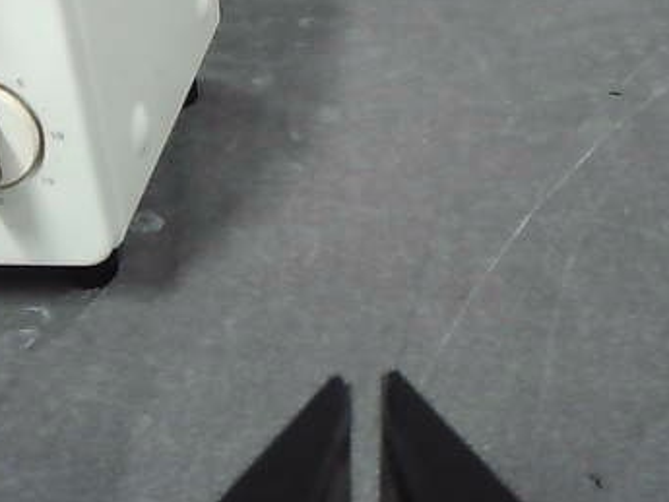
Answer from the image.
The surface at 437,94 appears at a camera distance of 45.3 cm.
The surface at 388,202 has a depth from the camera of 37.1 cm.
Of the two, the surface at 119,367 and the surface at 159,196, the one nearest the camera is the surface at 119,367.
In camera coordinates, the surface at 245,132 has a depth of 42.1 cm.
